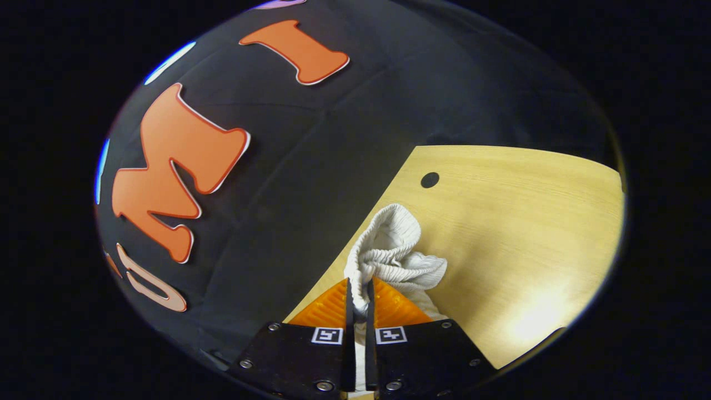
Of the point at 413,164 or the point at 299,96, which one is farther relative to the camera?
the point at 413,164

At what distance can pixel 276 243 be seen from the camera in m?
0.462

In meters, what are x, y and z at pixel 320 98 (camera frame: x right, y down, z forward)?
(-0.100, -0.336, 0.405)

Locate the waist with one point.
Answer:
(391, 253)

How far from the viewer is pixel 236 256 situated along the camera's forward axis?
1.328 feet

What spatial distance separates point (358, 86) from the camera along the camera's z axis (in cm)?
43.2

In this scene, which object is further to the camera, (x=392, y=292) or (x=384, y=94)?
(x=384, y=94)

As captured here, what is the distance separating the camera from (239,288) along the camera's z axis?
1.403 feet

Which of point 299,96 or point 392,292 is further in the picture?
point 299,96

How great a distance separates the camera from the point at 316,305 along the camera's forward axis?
0.088m

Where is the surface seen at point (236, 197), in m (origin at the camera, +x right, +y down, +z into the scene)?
(-0.299, -0.020, 0.370)

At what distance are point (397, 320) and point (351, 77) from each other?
2.005 feet

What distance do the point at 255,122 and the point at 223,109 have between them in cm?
11.2

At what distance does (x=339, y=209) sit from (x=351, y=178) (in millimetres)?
112

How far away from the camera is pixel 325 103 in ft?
1.364

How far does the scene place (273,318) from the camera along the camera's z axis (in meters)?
0.500

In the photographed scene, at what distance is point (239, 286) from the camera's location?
0.427 metres

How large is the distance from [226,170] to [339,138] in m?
0.322
